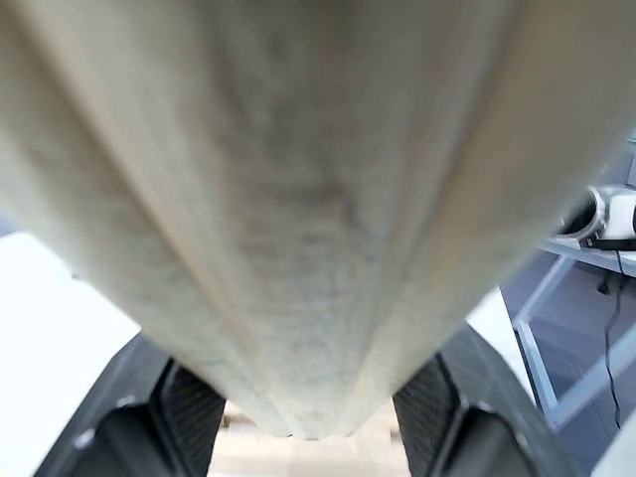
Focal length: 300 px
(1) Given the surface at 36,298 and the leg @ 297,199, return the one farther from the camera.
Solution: The surface at 36,298.
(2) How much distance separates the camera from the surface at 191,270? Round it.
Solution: 5 centimeters.
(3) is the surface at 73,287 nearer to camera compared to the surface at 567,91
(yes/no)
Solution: No.
